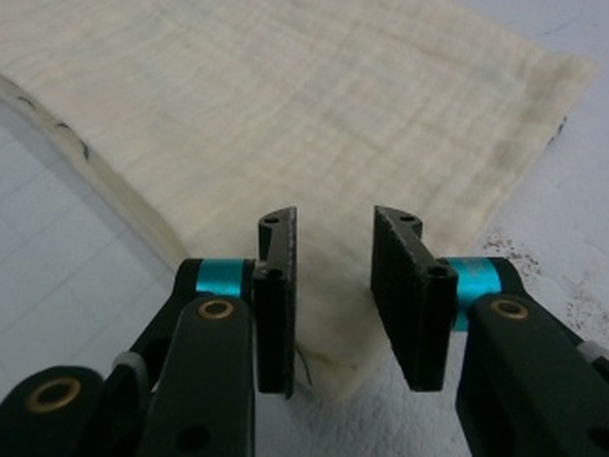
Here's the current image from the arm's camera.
- Depth to the cloth at (271, 105), please. [inches] Return JSON.
- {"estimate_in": 6.0}
- Which is at less depth: the spot at (303, 366) or the spot at (528, 67)? Return JSON.
- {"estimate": "spot at (303, 366)"}
- Work out how much farther the spot at (370, 185) lies from the camera than the spot at (347, 334) does. [inches] Return JSON.
- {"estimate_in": 1.6}
- what depth is the spot at (311, 315) at
[inches] Return JSON.
- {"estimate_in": 3.7}
- distance from camera to the spot at (398, 178) (inches)? Return JSON.
- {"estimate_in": 5.3}
- How far is the spot at (398, 178) to the cloth at (271, 105) (inches)? Return JSON.
- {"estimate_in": 2.1}
- How distant is the spot at (370, 113) from the spot at (347, 334) (inches)? Return JSON.
- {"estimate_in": 3.4}
